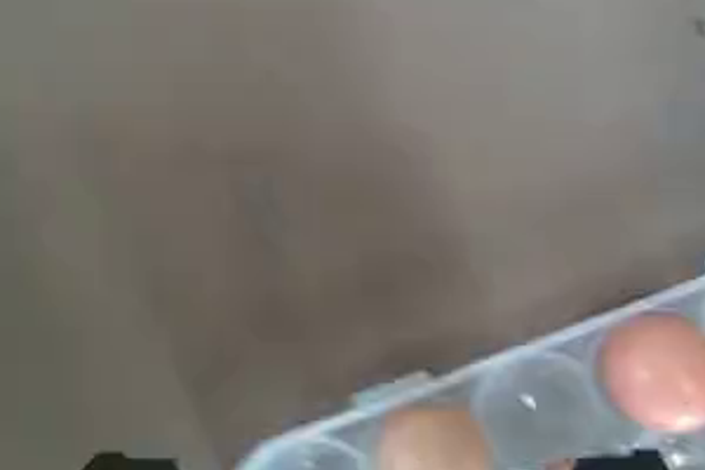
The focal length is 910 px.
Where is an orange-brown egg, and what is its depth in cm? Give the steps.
Position in the image: (435, 464)
Edge pixels: (377, 460), (492, 460)
Size in pixels = 492 − 377 = 115 px
Real size ≈ 4.3 cm
Depth = focal length × real size ÷ size in pixels = 910 × 4.3 ÷ 115 = 34.0 cm
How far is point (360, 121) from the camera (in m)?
0.361
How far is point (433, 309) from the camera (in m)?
0.374
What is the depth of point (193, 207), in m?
0.366
